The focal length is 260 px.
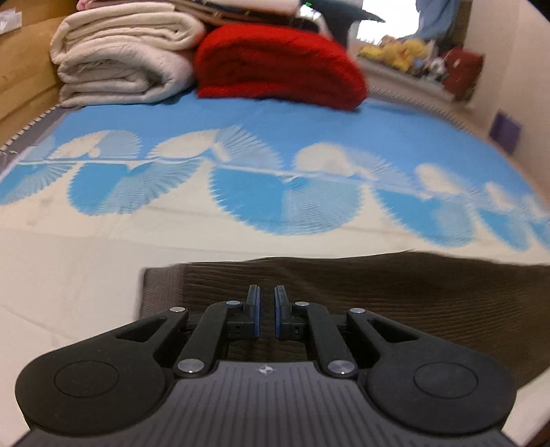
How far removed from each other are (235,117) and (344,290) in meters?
0.549

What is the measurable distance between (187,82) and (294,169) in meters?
0.543

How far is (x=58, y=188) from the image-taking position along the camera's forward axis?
379 mm

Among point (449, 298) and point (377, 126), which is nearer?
point (449, 298)

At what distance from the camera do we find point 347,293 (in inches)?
11.00

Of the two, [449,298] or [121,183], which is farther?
[121,183]

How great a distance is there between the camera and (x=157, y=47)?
0.614m

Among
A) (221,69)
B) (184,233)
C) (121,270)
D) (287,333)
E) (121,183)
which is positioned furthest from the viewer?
(221,69)

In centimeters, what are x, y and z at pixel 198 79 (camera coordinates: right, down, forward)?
(-22.8, -48.8, 69.9)

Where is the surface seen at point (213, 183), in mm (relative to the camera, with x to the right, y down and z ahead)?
(-95, -80, 424)

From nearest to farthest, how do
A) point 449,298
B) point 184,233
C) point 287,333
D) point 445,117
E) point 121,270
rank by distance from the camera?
point 287,333 < point 449,298 < point 121,270 < point 184,233 < point 445,117

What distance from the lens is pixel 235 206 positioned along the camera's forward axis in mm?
389

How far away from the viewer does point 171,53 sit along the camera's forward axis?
63.5 cm

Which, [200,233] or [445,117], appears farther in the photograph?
[445,117]

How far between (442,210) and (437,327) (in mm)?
333

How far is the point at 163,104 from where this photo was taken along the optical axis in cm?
69.4

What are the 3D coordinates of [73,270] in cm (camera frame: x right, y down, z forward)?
(-26.5, 5.4, 26.7)

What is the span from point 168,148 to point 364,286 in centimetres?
46.4

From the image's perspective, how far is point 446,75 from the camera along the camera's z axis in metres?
1.121

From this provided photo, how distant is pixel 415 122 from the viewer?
2.776 feet

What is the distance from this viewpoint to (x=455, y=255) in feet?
1.183

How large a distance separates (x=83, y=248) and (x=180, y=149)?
297mm

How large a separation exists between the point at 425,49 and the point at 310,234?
65.13 inches
